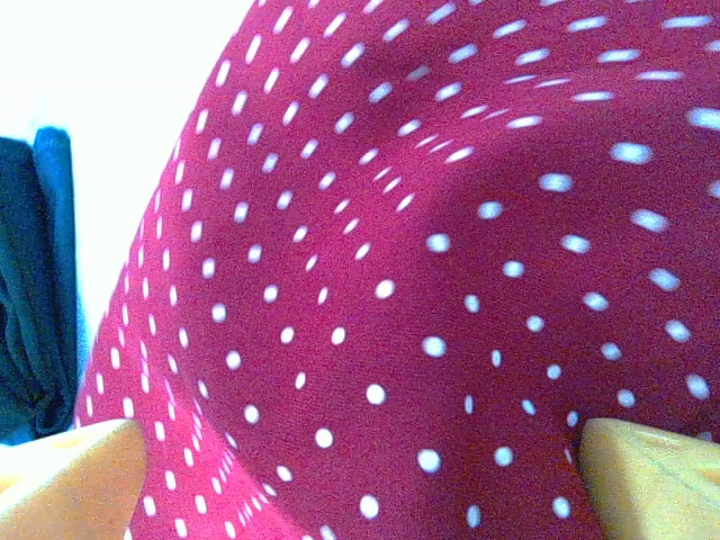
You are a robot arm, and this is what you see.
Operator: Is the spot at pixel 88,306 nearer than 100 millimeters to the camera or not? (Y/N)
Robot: N
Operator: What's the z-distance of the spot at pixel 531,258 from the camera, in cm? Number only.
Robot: 9.0
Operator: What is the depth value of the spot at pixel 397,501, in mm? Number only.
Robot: 85
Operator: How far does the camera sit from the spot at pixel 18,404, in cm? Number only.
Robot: 27.1
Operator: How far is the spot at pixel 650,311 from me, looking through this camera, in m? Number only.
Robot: 0.085
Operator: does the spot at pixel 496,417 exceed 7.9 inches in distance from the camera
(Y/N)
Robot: N
